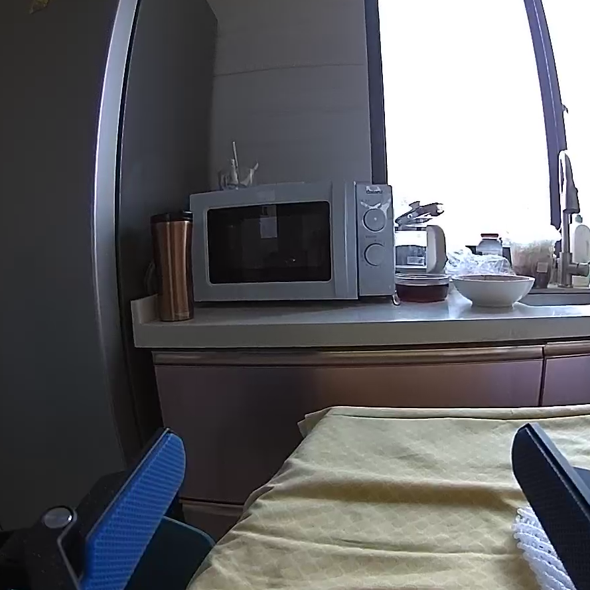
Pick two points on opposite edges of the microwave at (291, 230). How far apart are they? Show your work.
True size ~ 24.2 cm
Edge pixels: (291, 182), (293, 299)
Size in pixels = sqrt((293 - 291)**2 + (299 - 182)**2) = 117 px
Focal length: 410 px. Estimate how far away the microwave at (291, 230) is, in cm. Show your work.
Distance = focal length * true size / size in pixels = 410 * 24.2 / 117 = 84.8 cm
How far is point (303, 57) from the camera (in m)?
1.109
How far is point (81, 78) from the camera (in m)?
0.511
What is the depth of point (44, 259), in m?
0.557
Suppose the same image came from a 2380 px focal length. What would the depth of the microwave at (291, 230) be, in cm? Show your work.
Distance = focal length * true size / size in pixels = 2380 * 24.2 / 117 = 492.3 cm
